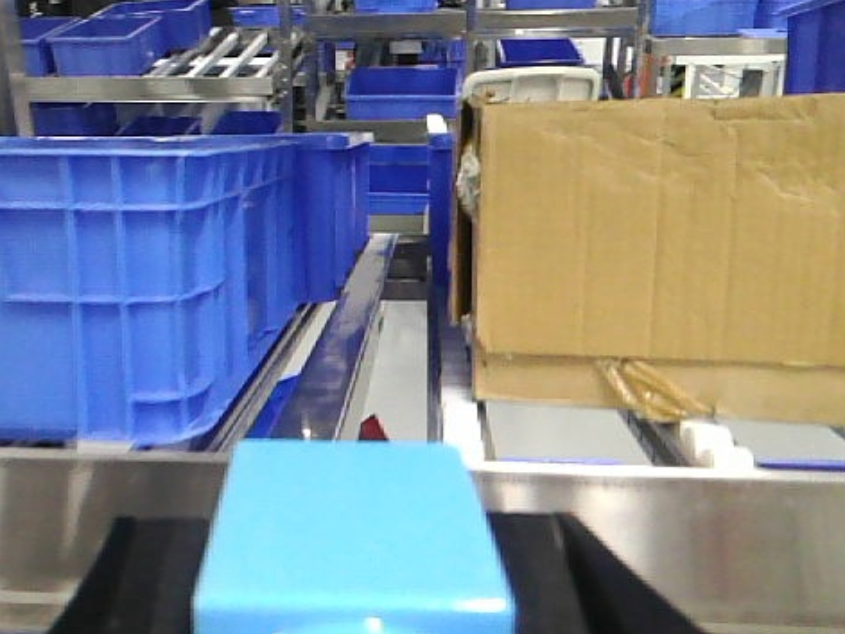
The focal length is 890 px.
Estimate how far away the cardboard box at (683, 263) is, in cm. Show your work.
Physical size ≈ 17.5 cm
Opposite edges: (683, 101), (683, 392)
Size in pixels = 392 − 101 = 291 px
Depth = focal length × physical size / size in pixels = 890 × 17.5 / 291 = 53.5 cm
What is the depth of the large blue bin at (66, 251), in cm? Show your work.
Physical size ≈ 16.4 cm
Opposite edges: (66, 142), (68, 437)
Size in pixels = √((68 − 66)² + (437 − 142)²) = 295 px
Depth = focal length × physical size / size in pixels = 890 × 16.4 / 295 = 49.5 cm
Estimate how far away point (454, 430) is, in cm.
55.3
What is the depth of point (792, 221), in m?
0.520
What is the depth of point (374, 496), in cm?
10.1
